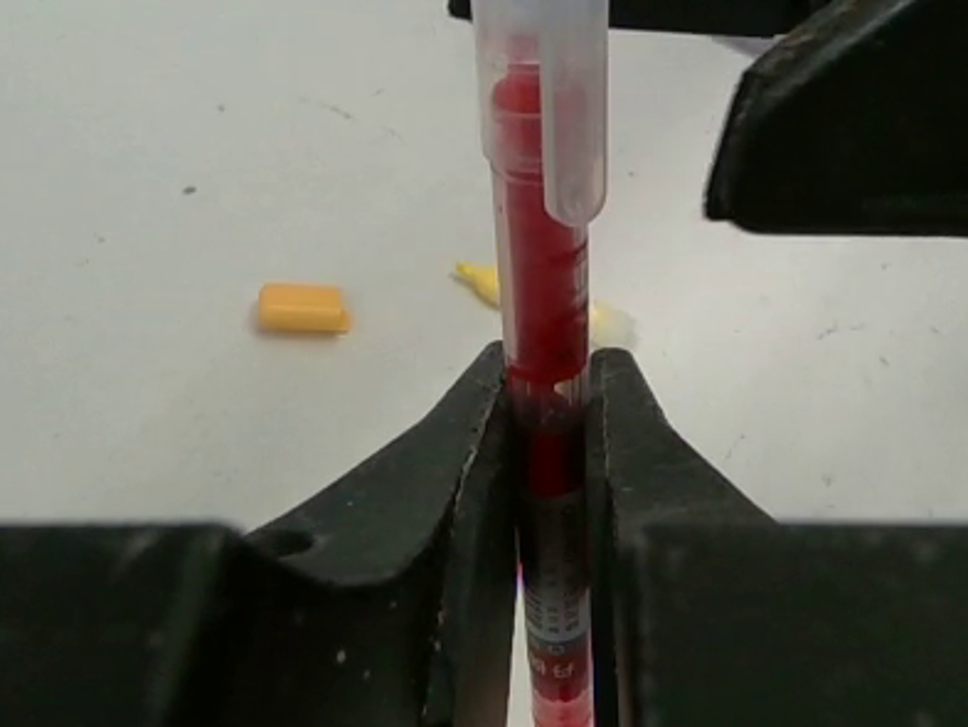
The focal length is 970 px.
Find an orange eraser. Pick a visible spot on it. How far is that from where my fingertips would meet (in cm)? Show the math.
Where the fingertips would meet: at (560, 369), depth: about 14.9 cm
Orange eraser: at (286, 306), depth: about 47.2 cm
Forward = object depth - fingertip depth = 47.2 - 14.9 = 32.3 cm
Right of the fingertips: about -14.5 cm
Down from the fingertips: about 0.6 cm
Total distance = sqrt(forward^2 + right^2 + down^2) = sqrt(32.3^2 + (-14.5)^2 + 0.6^2) = 35.4 cm
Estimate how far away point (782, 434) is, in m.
0.511
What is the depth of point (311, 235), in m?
0.528
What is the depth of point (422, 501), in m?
0.087
